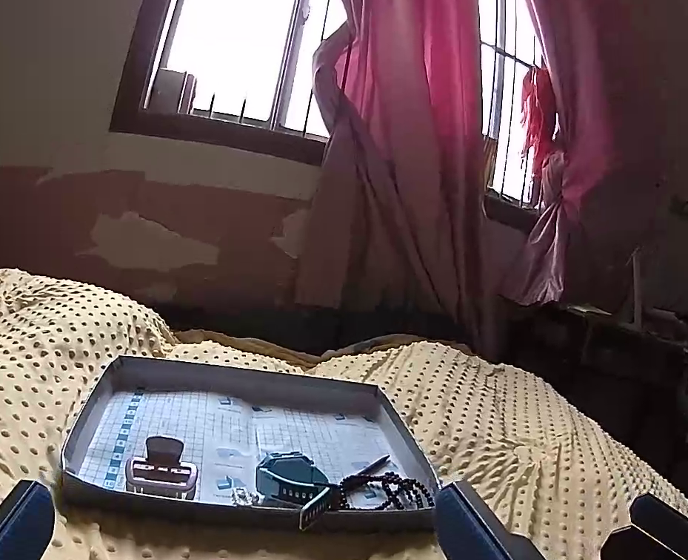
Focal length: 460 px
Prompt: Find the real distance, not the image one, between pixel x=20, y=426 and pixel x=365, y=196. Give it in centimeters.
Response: About 117.7 centimeters

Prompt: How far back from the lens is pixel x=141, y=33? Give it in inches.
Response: About 45.8 inches

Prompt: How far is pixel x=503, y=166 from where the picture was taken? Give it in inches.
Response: About 64.4 inches

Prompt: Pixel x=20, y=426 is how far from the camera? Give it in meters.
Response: About 0.320 meters

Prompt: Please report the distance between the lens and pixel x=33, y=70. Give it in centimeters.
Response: About 106.6 centimeters

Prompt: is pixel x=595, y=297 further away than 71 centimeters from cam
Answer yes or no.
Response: Yes

